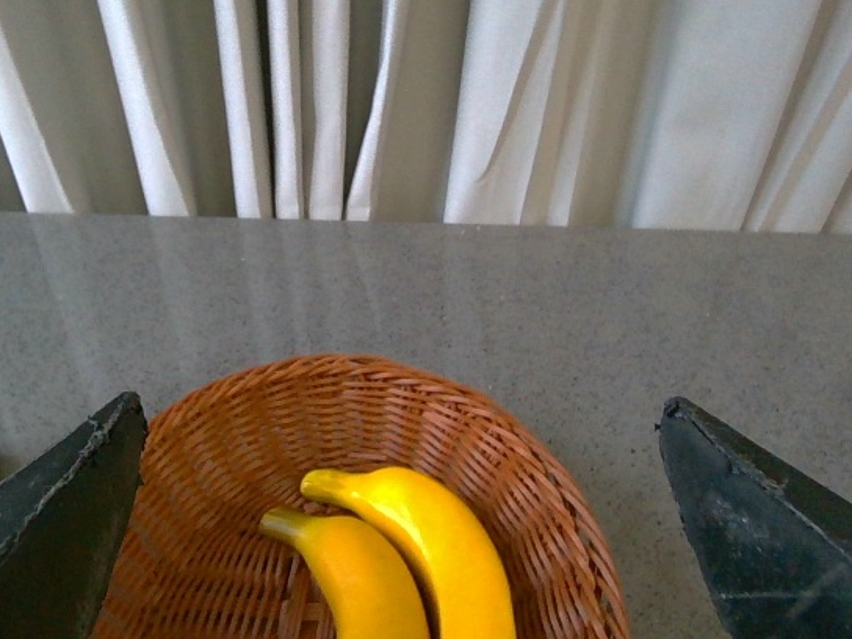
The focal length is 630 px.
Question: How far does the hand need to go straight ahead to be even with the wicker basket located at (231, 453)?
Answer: 16.9 cm.

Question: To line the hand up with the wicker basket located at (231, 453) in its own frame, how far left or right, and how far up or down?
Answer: 7.4 cm to the left; 18.5 cm down.

